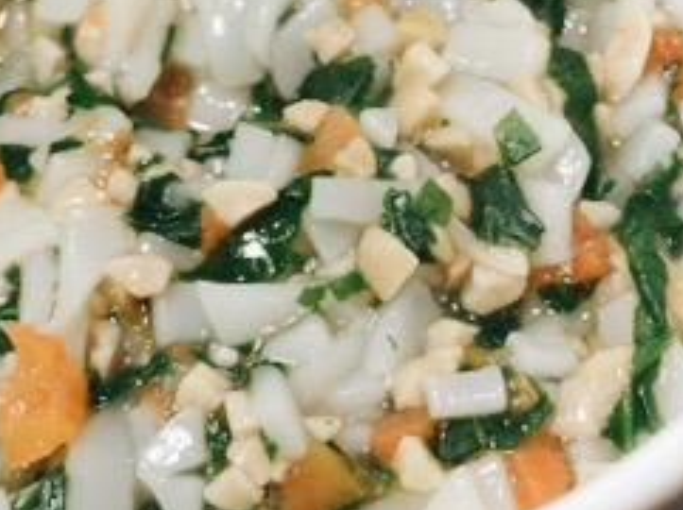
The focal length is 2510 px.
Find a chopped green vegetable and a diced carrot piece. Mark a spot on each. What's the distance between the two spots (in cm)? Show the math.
Chopped green vegetable: at (650, 296), depth ≈ 21.1 cm
Diced carrot piece: at (38, 398), depth ≈ 20.4 cm
Offset across the image ≈ 5.1 cm
Depth offset = 21.1 - 20.4 = 0.7 cm
Total distance = sqrt(offset across the image^2 + depth offset^2) = sqrt(5.1^2 + 0.7^2) = 5.1 cm
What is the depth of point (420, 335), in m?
0.209
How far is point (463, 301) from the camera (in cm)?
21.3
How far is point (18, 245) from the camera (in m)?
0.214
